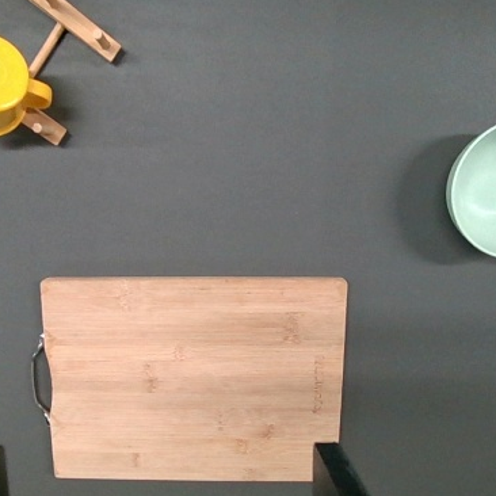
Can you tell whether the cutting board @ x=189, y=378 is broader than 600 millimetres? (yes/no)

no

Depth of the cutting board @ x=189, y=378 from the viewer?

Somewhere near 23.0 inches.

